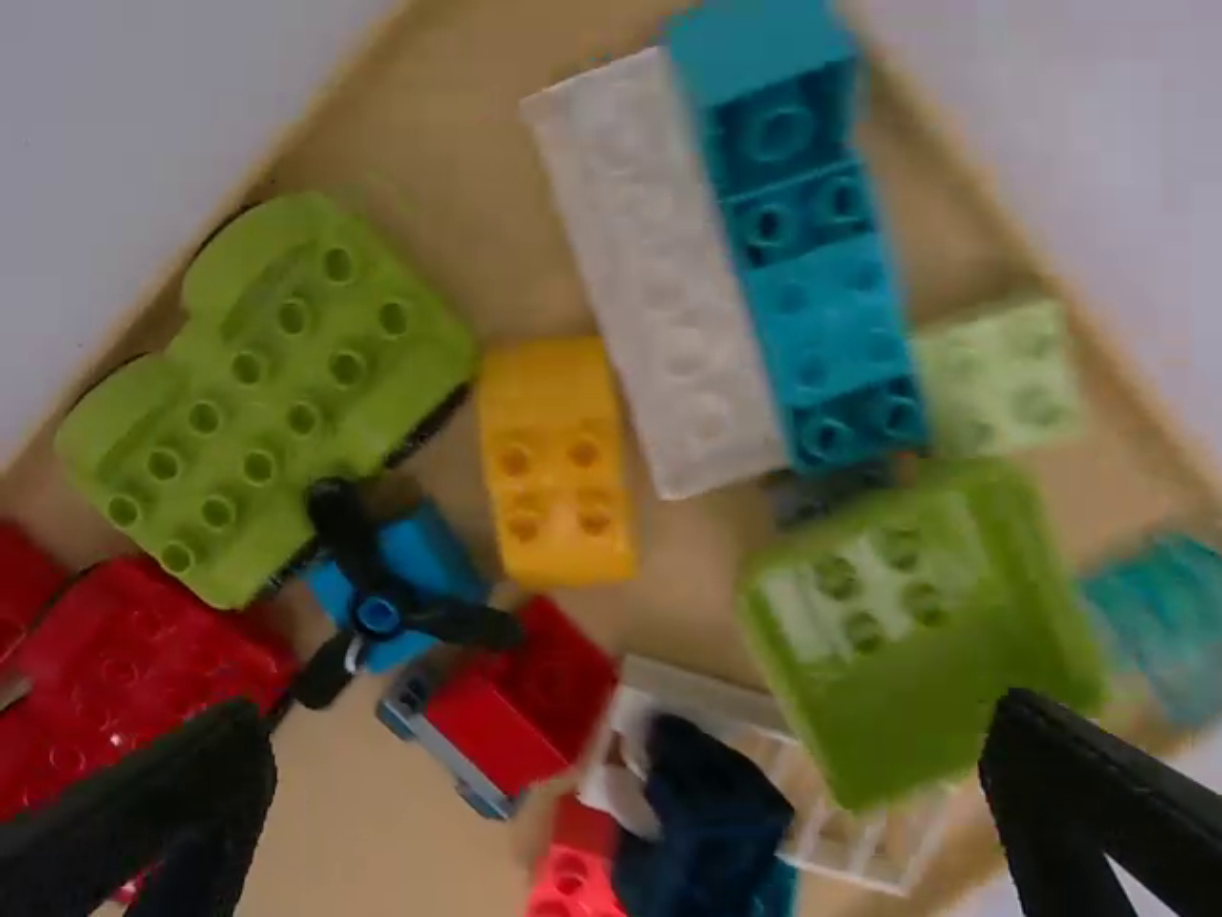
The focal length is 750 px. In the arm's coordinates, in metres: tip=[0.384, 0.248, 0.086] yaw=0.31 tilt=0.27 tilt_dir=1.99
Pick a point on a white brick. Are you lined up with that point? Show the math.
White brick: at (659, 268)
Where the gripper would land: (640, 538)
Offset right in the picture ≈ 0.004 m
Offset up in the picture ≈ 0.064 m
Picture right, in the arm's axes = (cos(yaw), sin(yaw)) = (cos(0.31), sin(0.31)) = (0.952, 0.305)
Picture up, in the arm's axes = (-sin(yaw), cos(yaw)) = (-0.305, 0.952)
Move = offset right · picture right + offset up · picture up = 0.004 · (0.952, 0.305) + 0.064 · (-0.305, 0.952) = (-0.016, 0.062) m
Target = tip + move = (0.384, 0.248) + (-0.016, 0.062) = (0.368, 0.310) m
Length of the move = √((-0.016)² + 0.062²) = 0.064 m
Lined up (within 0.02 m)? 0.064 ≥ 0.02, so no
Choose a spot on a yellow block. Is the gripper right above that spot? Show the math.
Yellow block: at (554, 461)
Where the gripper would land: (640, 538)
Offset right in the picture ≈ -0.021 m
Offset up in the picture ≈ 0.019 m
Picture right, in the arm's axes = (cos(yaw), sin(yaw)) = (cos(0.31), sin(0.31)) = (0.952, 0.305)
Picture up, in the arm's axes = (-sin(yaw), cos(yaw)) = (-0.305, 0.952)
Move = offset right · picture right + offset up · picture up = -0.021 · (0.952, 0.305) + 0.019 · (-0.305, 0.952) = (-0.026, 0.012) m
Target = tip + move = (0.384, 0.248) + (-0.026, 0.012) = (0.358, 0.260) m
Length of the move = √((-0.026)² + 0.012²) = 0.029 m
Lined up (within 0.02 m)? 0.029 ≥ 0.02, so no
